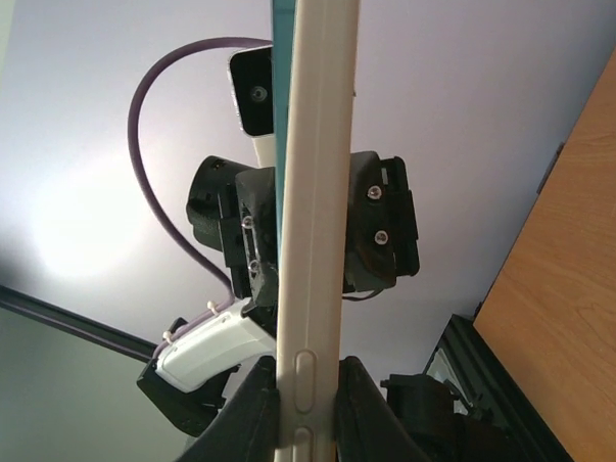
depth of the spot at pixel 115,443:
885 millimeters.
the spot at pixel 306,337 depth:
78 millimeters.
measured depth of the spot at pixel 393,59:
650 millimeters.
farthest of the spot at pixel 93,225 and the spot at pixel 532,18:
The spot at pixel 93,225.
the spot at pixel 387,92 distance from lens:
662 millimeters.
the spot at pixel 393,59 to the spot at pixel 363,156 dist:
535 millimeters.
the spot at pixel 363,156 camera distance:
188 millimeters.
